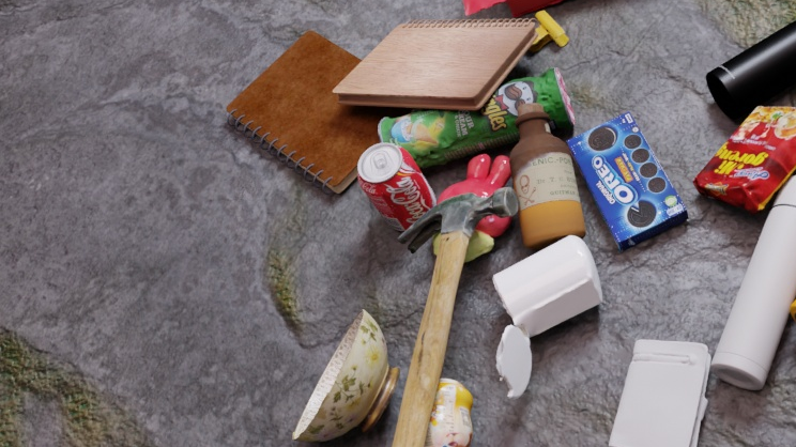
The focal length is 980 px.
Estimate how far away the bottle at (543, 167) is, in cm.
106.2
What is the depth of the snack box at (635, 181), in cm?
108.1
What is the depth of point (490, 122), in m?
1.104
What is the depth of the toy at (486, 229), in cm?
109.6
